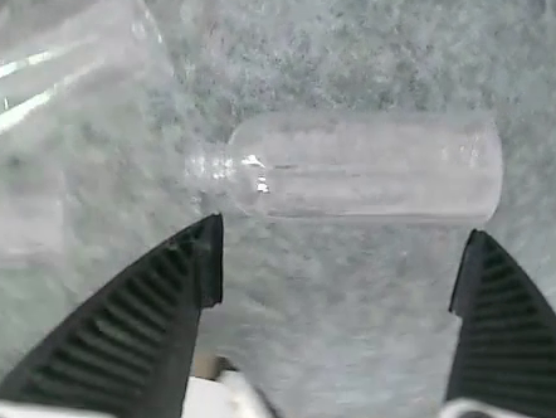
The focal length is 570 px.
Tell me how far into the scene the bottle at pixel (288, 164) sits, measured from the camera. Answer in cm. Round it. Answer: 24
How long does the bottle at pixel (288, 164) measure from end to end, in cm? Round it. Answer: 13
